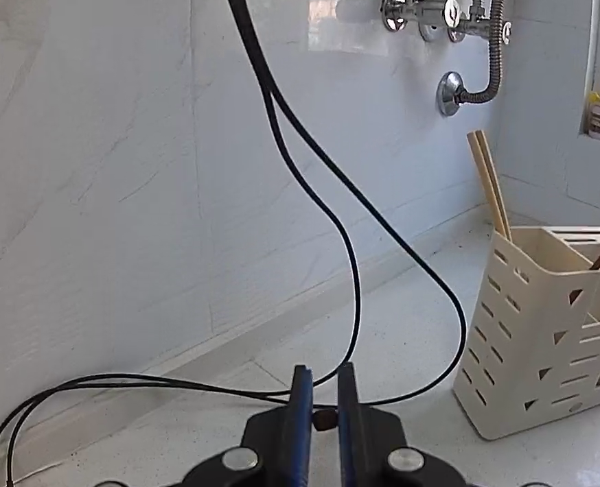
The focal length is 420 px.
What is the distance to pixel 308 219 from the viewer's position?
16.79 inches

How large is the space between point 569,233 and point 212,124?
303 mm

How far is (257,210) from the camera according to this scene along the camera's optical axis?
1.237 ft

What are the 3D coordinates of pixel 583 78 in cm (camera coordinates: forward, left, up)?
(54.7, -46.2, 28.7)

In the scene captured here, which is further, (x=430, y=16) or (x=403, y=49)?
(x=403, y=49)

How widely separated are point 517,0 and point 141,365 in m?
0.782

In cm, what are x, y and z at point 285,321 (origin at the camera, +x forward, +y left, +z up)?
(44.6, 1.5, -8.3)

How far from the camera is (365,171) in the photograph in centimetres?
46.5

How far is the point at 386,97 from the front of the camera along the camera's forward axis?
0.442m

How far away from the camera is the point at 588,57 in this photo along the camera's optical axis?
52.8 centimetres

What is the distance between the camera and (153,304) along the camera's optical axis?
0.332 metres

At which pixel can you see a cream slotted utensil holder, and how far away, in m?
(554, 329), 0.254 m

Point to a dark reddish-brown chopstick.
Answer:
(325, 420)

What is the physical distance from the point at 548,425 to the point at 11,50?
1.666 feet

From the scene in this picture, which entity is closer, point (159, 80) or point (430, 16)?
point (159, 80)

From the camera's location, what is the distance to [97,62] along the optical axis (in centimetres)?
23.1

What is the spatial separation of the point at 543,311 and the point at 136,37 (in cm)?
32.6

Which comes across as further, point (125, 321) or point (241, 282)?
point (241, 282)

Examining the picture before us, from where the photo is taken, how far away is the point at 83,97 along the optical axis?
0.233 m
